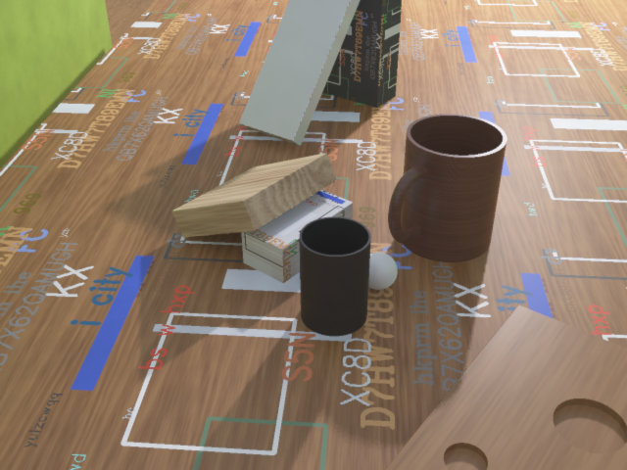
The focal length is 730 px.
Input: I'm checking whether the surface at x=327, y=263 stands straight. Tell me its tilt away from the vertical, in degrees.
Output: 0
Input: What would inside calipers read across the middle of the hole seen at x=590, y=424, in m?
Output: 0.044
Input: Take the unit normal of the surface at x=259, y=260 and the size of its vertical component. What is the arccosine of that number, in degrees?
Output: 90
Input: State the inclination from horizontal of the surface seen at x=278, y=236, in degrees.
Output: 0
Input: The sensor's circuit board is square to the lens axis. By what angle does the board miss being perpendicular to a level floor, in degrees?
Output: 34
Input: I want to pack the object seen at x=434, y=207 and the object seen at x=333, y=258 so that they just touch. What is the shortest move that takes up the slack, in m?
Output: 0.043
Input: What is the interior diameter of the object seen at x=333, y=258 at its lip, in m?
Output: 0.047
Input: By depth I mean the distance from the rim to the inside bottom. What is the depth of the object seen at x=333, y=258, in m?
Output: 0.067
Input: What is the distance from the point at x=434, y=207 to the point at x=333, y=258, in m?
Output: 0.128
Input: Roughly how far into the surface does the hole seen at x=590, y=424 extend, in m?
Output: 0.006
